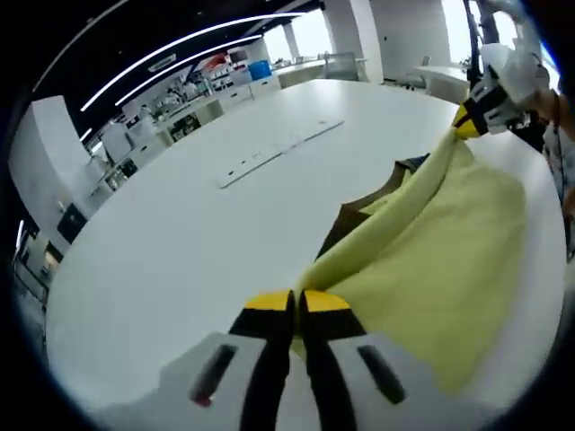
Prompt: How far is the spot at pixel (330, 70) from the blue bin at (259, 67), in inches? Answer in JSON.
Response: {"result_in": 41.0}

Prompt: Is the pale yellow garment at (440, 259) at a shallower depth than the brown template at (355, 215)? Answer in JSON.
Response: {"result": true}

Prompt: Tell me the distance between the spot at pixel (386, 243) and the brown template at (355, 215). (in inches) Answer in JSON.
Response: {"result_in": 2.1}

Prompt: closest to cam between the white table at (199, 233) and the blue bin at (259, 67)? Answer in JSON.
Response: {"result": "white table"}

